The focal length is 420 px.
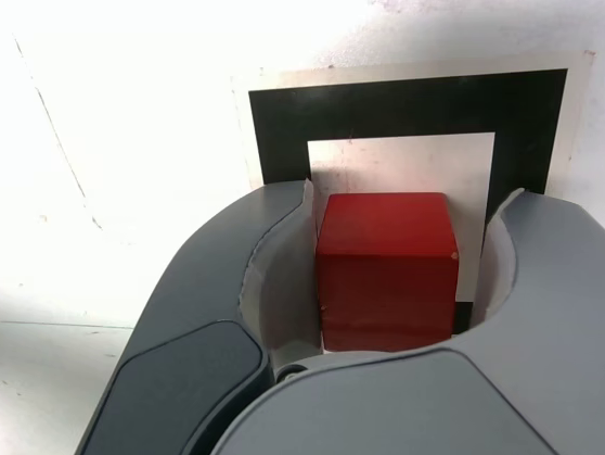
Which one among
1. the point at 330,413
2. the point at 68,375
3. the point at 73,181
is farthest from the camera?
the point at 68,375

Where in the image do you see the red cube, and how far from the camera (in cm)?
(387, 270), 11.8 cm

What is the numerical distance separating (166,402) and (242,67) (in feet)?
0.351

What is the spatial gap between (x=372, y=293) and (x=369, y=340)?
0.056ft

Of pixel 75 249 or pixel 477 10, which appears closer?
pixel 477 10

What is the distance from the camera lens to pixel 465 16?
119mm

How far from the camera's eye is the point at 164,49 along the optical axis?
0.138m

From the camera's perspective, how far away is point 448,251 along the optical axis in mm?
115

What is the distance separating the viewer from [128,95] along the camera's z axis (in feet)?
0.487

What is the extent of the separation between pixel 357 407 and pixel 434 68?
107mm

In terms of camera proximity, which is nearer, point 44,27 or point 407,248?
point 407,248

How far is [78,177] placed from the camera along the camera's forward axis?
0.170 metres

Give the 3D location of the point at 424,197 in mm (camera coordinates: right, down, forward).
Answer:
(42, -10, 145)

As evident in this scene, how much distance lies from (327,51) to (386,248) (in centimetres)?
6.3

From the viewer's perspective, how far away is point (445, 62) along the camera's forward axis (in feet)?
0.413

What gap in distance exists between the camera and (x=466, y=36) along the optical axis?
12.1 cm

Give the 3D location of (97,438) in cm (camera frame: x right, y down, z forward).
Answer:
(-2.9, 3.0, 6.1)

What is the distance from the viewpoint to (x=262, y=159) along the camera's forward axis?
0.500 feet
